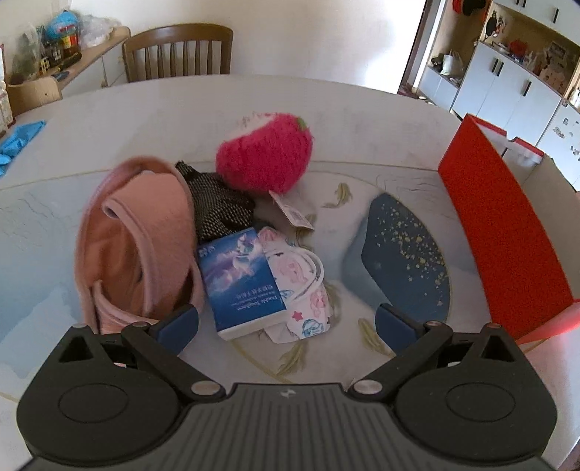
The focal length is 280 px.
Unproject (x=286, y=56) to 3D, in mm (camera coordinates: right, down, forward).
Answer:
(-13, -806, 1053)

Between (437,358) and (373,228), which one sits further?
(373,228)

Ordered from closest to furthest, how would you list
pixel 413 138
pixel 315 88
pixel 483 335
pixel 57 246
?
pixel 483 335 < pixel 57 246 < pixel 413 138 < pixel 315 88

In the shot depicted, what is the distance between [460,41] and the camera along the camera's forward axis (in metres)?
1.969

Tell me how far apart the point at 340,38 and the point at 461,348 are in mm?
1323

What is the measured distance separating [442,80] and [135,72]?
2774mm

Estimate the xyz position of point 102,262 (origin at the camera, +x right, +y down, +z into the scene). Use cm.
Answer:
(-17.1, 2.4, 20.9)

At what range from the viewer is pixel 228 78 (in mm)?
493

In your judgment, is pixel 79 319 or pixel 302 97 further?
pixel 302 97

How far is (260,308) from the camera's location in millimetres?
188

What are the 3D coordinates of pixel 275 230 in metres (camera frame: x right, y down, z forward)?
(-0.014, -0.005, 0.269)

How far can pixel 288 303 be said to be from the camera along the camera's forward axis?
0.735 ft

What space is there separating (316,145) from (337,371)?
293mm

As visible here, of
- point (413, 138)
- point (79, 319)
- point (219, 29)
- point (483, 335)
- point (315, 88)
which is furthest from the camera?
point (219, 29)

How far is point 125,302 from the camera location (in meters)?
0.199

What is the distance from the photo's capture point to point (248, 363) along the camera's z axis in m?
0.192

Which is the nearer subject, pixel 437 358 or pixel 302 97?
pixel 437 358

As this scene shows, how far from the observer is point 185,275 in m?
0.182

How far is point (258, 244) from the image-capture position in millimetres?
217

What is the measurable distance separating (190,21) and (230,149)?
42.07 inches

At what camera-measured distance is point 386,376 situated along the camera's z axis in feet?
0.207

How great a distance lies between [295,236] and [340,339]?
0.108 m

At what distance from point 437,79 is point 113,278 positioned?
321.7cm
